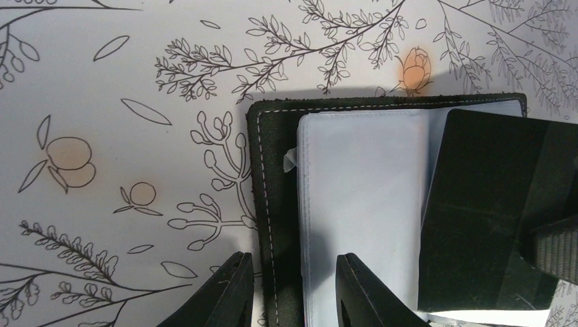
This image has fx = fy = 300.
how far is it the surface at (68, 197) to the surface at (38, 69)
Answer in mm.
33 mm
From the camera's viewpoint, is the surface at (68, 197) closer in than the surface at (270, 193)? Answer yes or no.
Yes
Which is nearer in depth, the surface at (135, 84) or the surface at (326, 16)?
The surface at (135, 84)
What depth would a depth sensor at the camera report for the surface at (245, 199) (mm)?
97 mm
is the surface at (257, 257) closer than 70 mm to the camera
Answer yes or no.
No
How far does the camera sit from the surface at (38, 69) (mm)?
72 mm
